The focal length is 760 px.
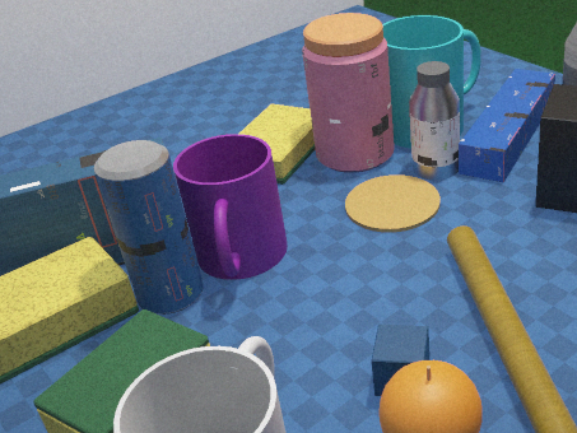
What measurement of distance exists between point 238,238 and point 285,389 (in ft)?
0.455

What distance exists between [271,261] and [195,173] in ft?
0.325

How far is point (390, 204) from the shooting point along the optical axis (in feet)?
2.296

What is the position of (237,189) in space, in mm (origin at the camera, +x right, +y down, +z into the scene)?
(-39, -21, 599)

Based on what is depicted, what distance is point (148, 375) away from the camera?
0.445m

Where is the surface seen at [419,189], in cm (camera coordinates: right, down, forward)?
(12.4, -2.6, 71.4)

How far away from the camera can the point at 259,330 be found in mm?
593

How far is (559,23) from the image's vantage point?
253.4 cm

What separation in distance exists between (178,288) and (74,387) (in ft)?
0.395

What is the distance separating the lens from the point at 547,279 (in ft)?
1.937

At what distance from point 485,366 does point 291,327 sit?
15.2 cm

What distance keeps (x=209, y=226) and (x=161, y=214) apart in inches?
2.28

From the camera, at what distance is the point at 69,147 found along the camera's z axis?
0.883 m

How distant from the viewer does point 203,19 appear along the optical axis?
101.3 cm

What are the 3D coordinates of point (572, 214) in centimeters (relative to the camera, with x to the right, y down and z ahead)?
(25.4, -0.2, 65.5)

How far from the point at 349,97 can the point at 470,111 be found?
0.195 metres

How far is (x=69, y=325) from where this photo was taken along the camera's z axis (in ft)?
1.964

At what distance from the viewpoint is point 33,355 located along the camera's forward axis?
23.32 inches
